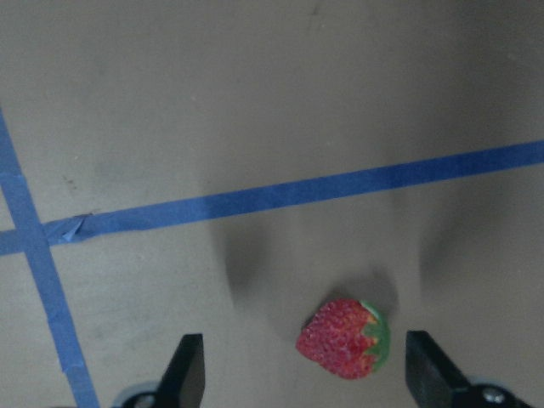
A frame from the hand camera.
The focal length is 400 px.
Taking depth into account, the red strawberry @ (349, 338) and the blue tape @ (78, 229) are 117mm apart.
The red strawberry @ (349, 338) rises 29mm from the table.
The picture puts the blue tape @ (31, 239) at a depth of 158mm.
